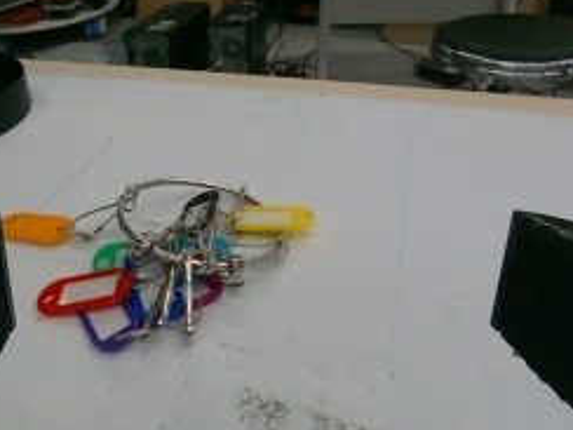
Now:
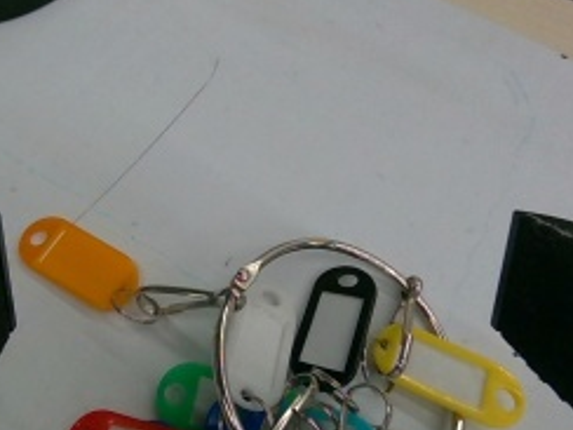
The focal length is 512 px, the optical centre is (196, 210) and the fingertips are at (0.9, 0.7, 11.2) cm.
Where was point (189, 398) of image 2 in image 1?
[111, 258]
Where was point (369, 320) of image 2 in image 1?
[216, 207]
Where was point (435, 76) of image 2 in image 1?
[246, 115]
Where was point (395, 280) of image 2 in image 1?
[233, 193]
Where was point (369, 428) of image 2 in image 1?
[223, 240]
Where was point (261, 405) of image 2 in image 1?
[152, 236]
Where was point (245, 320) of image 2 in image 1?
[141, 221]
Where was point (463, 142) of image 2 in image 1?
[267, 135]
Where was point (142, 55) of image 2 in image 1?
[64, 143]
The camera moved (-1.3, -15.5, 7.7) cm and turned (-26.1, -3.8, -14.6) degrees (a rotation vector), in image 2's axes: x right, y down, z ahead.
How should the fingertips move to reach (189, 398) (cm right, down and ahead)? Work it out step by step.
In image 1: (111, 258)
Lens distortion: small
Without the rotation = (111, 258) rotated by (26.1, 3.8, 14.6) degrees = (162, -2)
Disparity in y = -2 - 398 = -400 px
Pixels from centre = -2 - 210 = -212 px
Depth = (focal length * move down - pixels from centre * move ahead) / disparity = (512 * (-15.5) - (-212) * 7.7) / (-400) = (-7936 - (-1632.4)) / (-400) = -6303.6 / (-400) = 15.8 cm
Right of the camera = (x - centre x) * depth / focal length = (189 - 196) * 15.8 / 512 = -0.2 cm
Down from the camera = (y - centre y) * depth / focal length = (398 - 210) * 15.8 / 512 = 5.8 cm
From the fingertips = (right, down, depth) - fingertips = (-0.2, 5.8, 15.8) - (0.9, 0.7, 11.2) = (-1.1, 5.1, 4.6) cm
Between the fingers? no
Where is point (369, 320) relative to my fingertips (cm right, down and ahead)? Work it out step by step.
In image 1: (216, 207)
Lens distortion: small
Without the rotation = (216, 207) rotated by (26.1, 3.8, 14.6) degrees = (287, -32)
Disparity in y = -32 - 320 = -352 px
Pixels from centre = -32 - 210 = -242 px
Depth = (focal length * move down - pixels from centre * move ahead) / disparity = (512 * (-15.5) - (-242) * 7.7) / (-352) = (-7936 - (-1863.4)) / (-352) = -6072.6 / (-352) = 17.3 cm
Right of the camera = (x - centre x) * depth / focal length = (369 - 196) * 17.3 / 512 = 5.8 cm
Down from the camera = (y - centre y) * depth / focal length = (320 - 210) * 17.3 / 512 = 3.7 cm
From the fingertips = (right, down, depth) - fingertips = (5.8, 3.7, 17.3) - (0.9, 0.7, 11.2) = (4.9, 3.0, 6.1) cm
Between the fingers? no
